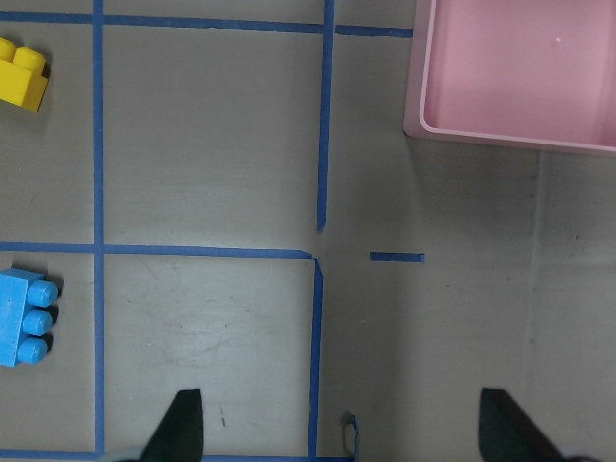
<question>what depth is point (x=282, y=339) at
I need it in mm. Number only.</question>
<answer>508</answer>
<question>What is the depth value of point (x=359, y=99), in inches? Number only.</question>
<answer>19</answer>
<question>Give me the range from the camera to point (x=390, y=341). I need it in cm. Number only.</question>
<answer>51</answer>
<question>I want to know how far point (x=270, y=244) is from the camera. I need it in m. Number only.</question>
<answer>0.50</answer>
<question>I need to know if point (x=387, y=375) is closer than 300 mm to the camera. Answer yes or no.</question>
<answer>No.</answer>
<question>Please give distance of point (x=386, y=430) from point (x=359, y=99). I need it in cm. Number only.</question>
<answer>37</answer>
